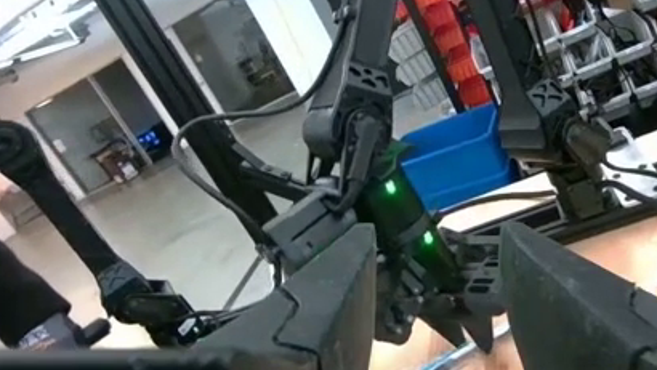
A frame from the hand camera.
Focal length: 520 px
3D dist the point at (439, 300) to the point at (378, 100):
18.1 centimetres
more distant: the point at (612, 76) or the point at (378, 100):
the point at (612, 76)
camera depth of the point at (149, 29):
59.5 centimetres
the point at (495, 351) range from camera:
49.2 centimetres
